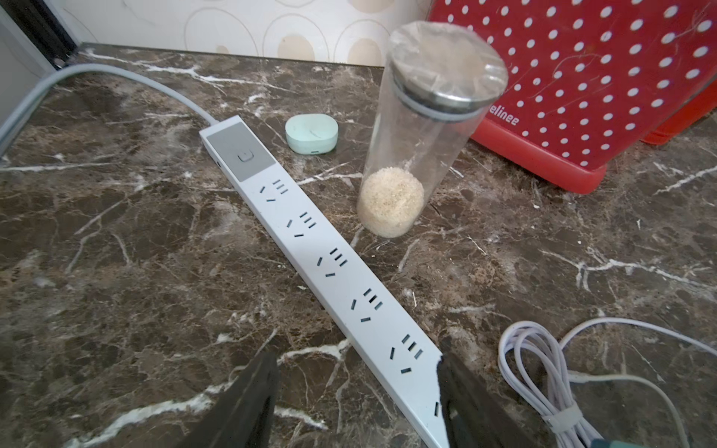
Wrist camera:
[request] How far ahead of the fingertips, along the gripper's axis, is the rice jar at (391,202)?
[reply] Looks like 13 centimetres.
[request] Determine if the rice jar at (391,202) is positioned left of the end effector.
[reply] no
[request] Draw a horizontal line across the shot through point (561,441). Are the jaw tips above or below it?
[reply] In the shot, the jaw tips are above point (561,441).
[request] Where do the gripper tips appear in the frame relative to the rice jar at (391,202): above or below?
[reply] In the frame, the gripper tips are below the rice jar at (391,202).
